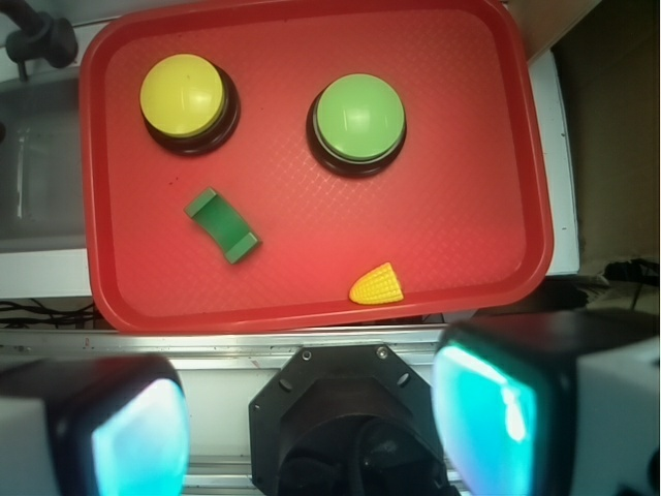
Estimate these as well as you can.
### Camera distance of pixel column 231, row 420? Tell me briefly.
11.7 in or so.

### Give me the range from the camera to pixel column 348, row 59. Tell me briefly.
I'd estimate 12.2 in.

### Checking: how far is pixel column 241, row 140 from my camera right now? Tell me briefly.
I'd estimate 12.0 in.

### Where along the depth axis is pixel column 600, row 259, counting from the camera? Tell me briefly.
Maybe 11.9 in.

